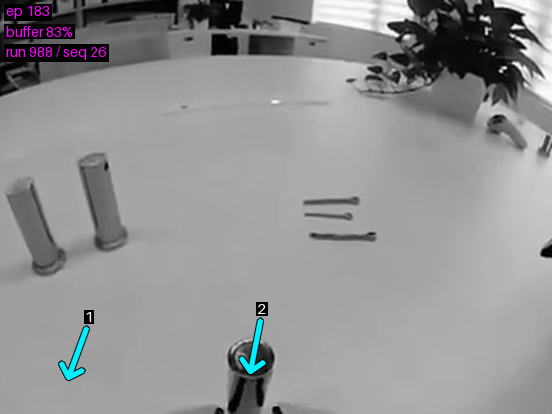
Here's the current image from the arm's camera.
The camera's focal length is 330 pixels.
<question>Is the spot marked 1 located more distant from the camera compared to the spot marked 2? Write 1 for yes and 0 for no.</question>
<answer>1</answer>
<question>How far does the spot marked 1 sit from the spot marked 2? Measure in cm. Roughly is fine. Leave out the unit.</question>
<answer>11</answer>
